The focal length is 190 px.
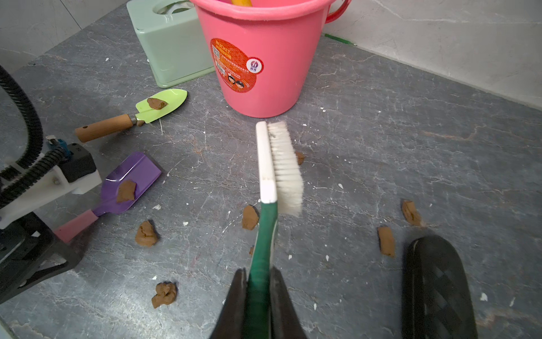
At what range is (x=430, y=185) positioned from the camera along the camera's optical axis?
0.308 metres

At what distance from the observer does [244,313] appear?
66mm

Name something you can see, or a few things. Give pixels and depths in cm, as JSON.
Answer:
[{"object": "brush", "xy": [270, 176], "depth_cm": 11.2}, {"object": "green trowel", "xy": [173, 98], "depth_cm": 37.8}, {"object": "black slipper", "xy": [439, 287], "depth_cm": 21.5}, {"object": "purple trowel", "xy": [138, 168], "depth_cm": 30.6}, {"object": "floor", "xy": [381, 146], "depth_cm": 33.9}]

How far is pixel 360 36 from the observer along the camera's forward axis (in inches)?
18.28

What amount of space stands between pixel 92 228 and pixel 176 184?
126 mm

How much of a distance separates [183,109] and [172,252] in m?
0.245

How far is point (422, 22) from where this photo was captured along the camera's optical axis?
1.287 feet

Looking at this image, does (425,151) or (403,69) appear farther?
(403,69)

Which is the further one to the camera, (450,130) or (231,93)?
(450,130)

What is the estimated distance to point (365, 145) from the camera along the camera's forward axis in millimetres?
340

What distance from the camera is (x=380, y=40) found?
1.474 feet

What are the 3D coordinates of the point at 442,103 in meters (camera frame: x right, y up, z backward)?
(0.367, 0.125, -0.382)

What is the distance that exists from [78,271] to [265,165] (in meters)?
0.308

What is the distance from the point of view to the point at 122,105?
14.85 inches

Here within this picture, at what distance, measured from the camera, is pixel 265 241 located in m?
0.093

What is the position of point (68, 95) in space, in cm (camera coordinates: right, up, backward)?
(-39.5, 14.2, -38.9)

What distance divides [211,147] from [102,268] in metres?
0.219

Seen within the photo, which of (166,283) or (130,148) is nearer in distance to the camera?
(166,283)
